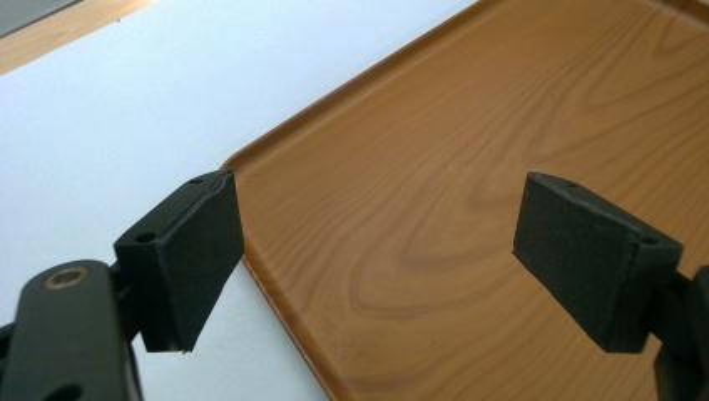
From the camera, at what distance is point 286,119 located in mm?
270

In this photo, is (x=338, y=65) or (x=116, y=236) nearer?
(x=116, y=236)

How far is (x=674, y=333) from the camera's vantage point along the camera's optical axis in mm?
65

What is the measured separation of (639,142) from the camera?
232 mm

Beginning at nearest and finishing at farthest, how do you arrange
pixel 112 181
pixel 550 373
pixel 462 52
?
1. pixel 550 373
2. pixel 112 181
3. pixel 462 52

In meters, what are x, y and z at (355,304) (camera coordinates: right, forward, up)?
(0.000, 0.202, -0.058)

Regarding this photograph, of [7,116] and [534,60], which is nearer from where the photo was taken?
[534,60]

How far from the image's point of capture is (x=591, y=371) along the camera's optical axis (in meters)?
0.178

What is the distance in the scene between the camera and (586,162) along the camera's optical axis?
0.228 metres

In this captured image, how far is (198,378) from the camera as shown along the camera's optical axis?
0.194m

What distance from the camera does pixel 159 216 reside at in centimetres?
7.9

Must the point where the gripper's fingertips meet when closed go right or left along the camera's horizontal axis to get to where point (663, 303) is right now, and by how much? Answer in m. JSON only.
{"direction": "right", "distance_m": 0.054}

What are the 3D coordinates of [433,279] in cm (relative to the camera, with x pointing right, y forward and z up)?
(4.5, 20.4, -4.4)

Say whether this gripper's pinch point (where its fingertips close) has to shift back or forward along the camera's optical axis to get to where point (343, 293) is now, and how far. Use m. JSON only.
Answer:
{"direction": "forward", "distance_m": 0.098}

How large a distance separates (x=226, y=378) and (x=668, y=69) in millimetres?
352

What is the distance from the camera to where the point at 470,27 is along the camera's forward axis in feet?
0.959

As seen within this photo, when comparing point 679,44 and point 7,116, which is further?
point 7,116

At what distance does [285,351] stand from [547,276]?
14.8cm

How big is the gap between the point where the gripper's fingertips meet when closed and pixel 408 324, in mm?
115

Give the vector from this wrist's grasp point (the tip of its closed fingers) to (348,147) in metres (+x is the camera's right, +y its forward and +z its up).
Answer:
(-0.009, 0.142, 0.032)

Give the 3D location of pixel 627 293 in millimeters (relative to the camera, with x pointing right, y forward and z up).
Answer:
(54, 71, -18)

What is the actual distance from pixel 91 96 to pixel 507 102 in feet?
1.080

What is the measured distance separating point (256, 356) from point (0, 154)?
26.2cm

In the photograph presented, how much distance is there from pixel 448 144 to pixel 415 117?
1.25 inches

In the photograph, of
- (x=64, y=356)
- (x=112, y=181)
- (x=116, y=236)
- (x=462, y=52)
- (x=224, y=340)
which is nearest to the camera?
(x=64, y=356)

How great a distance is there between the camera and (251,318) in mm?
205

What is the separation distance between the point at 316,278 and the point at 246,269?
0.141 ft
